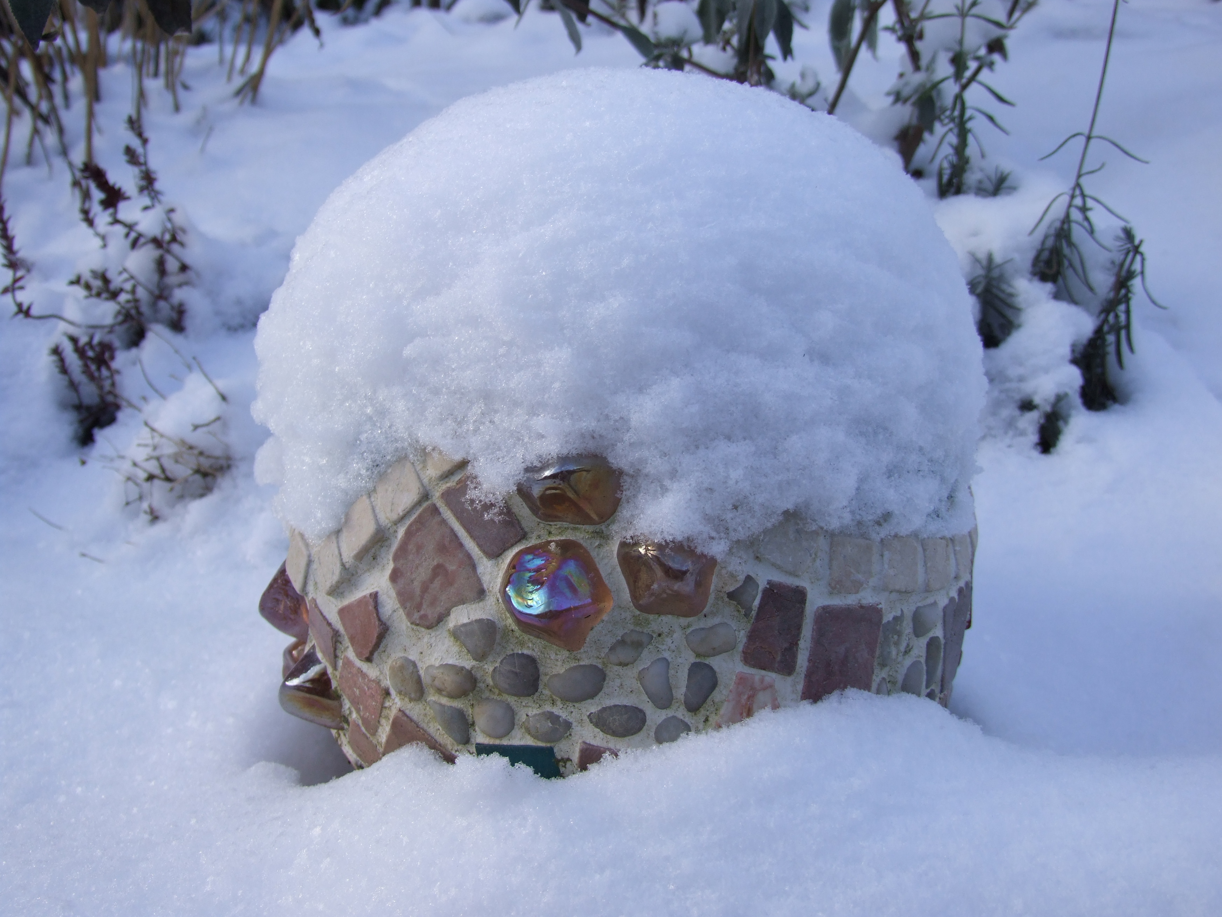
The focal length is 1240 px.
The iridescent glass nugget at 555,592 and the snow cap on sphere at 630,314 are 8 centimeters apart.
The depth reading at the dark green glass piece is 36 centimeters.
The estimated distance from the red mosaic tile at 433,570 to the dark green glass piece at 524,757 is 6 centimeters.
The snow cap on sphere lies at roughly 33 centimeters from the camera.
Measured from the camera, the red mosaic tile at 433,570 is 36 centimeters away.
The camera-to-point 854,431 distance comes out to 35 centimeters.
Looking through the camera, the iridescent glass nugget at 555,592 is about 34 centimeters away.
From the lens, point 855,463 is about 35 centimeters away.
